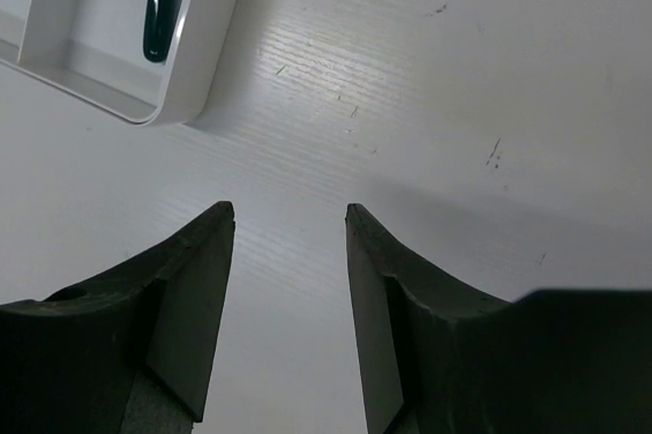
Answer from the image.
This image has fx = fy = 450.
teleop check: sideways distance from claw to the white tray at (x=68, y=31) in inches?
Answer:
The left/right gap between the gripper fingers and the white tray at (x=68, y=31) measures 5.7 inches left.
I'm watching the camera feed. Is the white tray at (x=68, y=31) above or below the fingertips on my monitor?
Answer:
In the photo, the white tray at (x=68, y=31) is above the fingertips.
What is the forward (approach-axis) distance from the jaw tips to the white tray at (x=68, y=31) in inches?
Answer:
The forward distance from the fingertips along the gripper's pointing direction to the white tray at (x=68, y=31) is 6.3 inches.
